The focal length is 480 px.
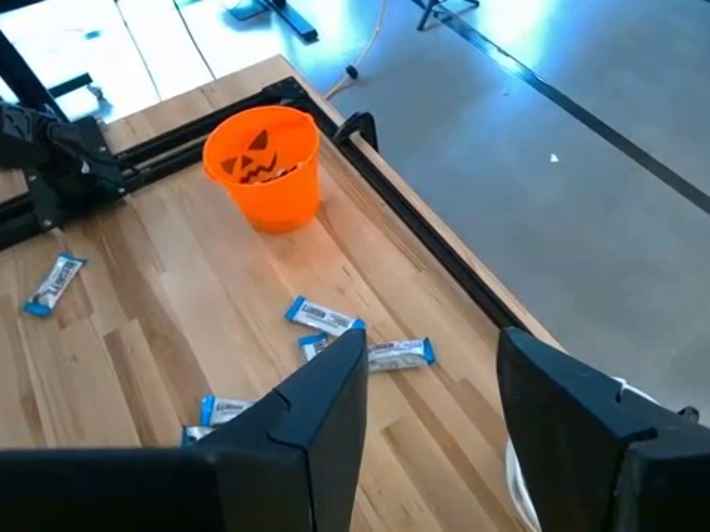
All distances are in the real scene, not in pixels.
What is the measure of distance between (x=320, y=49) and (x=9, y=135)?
2.110 metres

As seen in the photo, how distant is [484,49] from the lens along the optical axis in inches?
91.72

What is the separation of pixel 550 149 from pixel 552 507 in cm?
204.6

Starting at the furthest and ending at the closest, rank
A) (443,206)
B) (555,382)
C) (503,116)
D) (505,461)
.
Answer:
(503,116) → (443,206) → (505,461) → (555,382)

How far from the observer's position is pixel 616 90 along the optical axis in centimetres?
206.5

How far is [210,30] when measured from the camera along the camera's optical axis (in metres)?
2.671

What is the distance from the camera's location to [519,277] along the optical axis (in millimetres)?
1594

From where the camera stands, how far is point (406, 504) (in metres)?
0.473

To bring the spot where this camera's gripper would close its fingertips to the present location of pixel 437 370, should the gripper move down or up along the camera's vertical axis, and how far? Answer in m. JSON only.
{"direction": "down", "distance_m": 0.101}

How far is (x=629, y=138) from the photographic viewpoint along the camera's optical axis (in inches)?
74.57

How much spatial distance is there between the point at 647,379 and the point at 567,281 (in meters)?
0.385

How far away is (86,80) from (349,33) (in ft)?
4.265

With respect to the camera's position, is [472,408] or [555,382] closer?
[555,382]

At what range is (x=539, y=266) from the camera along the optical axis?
1.606 meters

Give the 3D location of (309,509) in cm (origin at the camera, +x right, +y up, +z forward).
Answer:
(-0.6, -3.1, 6.1)

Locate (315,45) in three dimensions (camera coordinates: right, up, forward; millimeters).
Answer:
(-197, 1138, 2482)

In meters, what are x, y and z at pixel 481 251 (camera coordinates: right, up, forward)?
(0.450, 0.050, 1.669)

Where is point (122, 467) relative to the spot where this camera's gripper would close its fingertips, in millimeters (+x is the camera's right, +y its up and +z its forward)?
(-37, 4, -72)

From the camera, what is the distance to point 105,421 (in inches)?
21.96

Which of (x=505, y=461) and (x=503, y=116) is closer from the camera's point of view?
(x=505, y=461)

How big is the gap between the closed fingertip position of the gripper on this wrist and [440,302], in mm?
495

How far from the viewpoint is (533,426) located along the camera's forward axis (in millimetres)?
82

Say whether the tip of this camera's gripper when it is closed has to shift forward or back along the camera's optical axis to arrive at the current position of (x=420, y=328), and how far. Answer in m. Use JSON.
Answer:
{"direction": "forward", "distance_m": 0.470}

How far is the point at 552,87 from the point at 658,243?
0.913 meters

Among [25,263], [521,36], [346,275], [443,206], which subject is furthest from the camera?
[521,36]

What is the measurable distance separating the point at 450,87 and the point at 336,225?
175.5cm
